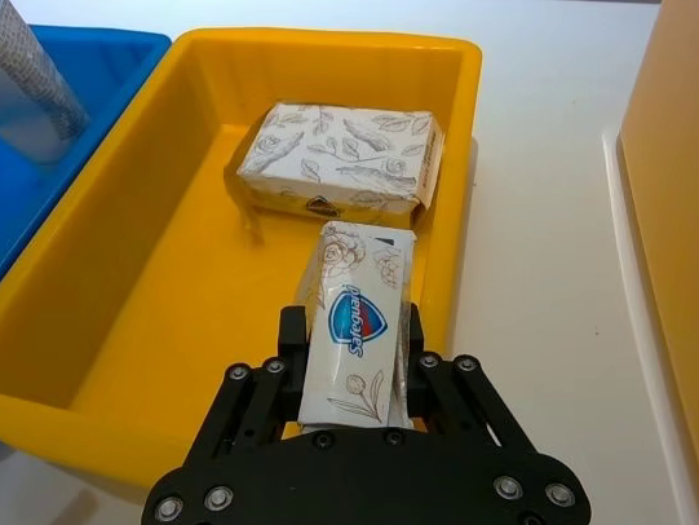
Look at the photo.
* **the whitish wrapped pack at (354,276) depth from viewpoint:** 0.148 meters
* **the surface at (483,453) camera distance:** 0.112 meters
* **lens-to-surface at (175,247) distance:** 0.291 meters
